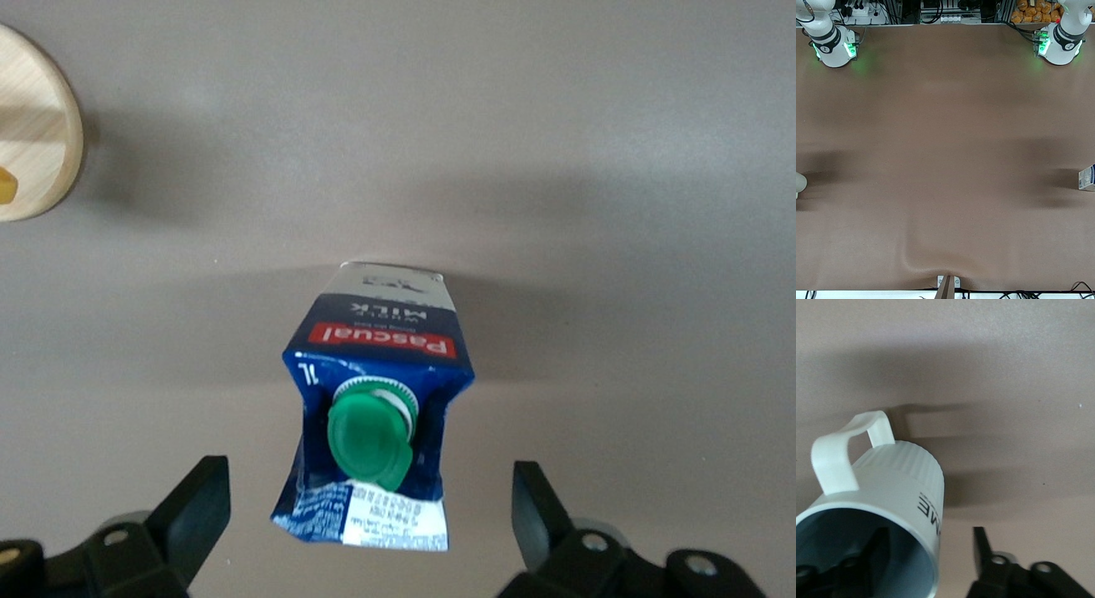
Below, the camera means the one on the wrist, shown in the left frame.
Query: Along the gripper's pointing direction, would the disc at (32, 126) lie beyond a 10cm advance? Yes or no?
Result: Yes.
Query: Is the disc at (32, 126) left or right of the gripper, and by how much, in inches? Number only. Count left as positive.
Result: 9.2
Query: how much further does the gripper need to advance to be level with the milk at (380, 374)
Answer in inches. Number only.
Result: 0.5
